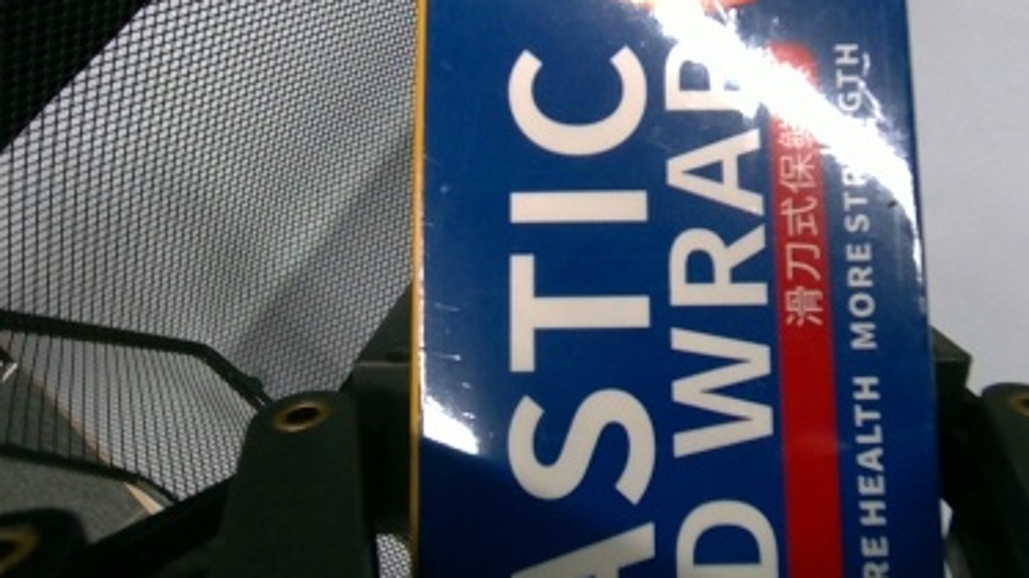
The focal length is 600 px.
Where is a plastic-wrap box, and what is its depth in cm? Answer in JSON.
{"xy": [678, 405], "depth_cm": 6.7}
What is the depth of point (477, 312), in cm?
6.8
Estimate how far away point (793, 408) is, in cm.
6.6
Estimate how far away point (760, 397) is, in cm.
6.7
